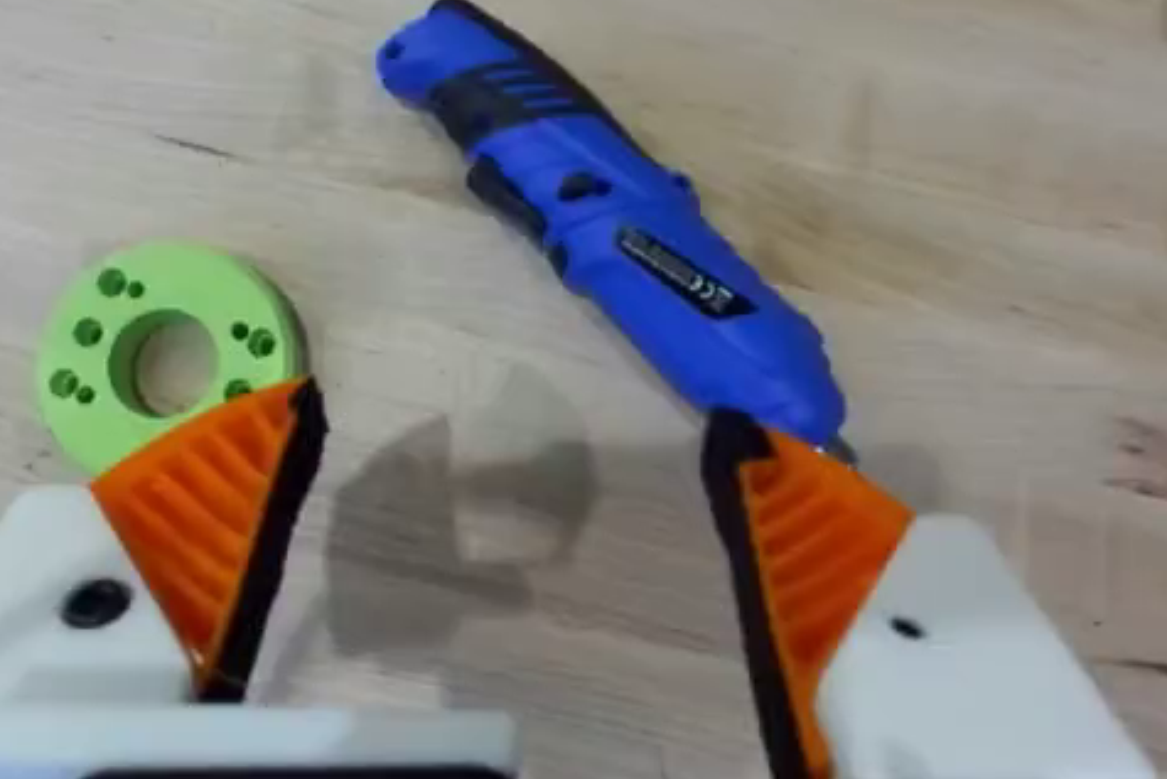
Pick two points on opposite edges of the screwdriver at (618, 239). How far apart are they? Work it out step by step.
Physical size ≈ 5.3 cm
Edge pixels: (570, 288), (681, 176)
Size in pixels = √((681 - 570)² + (288 - 176)²) = 158 px
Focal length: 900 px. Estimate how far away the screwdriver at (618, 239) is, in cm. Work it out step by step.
Depth = focal length · physical size / size in pixels = 900 · 5.3 / 158 = 30.2 cm
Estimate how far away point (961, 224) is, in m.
0.335
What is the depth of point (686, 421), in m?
0.324
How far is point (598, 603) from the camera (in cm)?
31.5
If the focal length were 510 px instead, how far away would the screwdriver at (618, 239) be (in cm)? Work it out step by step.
Depth = focal length · physical size / size in pixels = 510 · 5.3 / 158 = 17.1 cm
